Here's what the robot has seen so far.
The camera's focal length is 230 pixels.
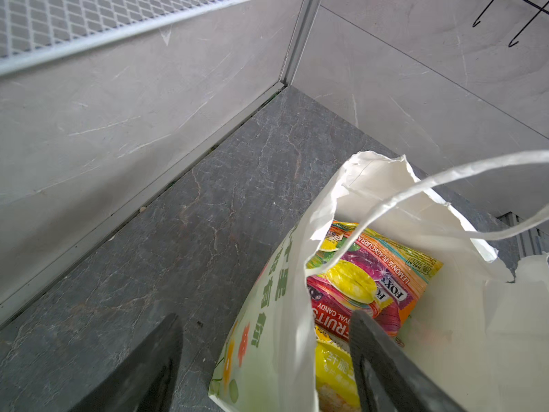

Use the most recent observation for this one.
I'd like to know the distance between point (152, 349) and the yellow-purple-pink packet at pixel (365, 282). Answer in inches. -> They're about 8.4 inches apart.
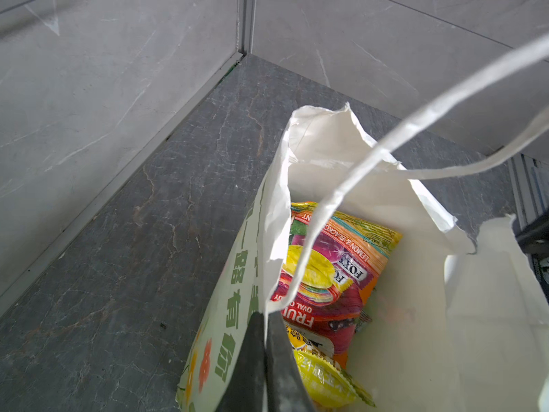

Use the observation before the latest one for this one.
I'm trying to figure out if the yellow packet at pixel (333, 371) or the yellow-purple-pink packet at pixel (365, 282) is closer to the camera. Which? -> The yellow packet is closer.
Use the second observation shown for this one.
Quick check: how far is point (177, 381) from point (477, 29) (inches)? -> Around 29.9 inches.
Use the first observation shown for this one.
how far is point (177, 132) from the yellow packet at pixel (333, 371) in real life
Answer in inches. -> Roughly 15.0 inches.
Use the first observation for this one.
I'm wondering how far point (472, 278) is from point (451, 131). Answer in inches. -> Best guess: 21.5 inches.
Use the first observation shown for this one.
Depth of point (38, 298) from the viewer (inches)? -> Looks like 10.7 inches.
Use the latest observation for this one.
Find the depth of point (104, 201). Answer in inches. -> It's roughly 14.1 inches from the lens.
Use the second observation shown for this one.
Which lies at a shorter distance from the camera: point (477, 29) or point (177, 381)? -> Closer: point (177, 381)
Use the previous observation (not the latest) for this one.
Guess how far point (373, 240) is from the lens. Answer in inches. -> The depth is 9.3 inches.
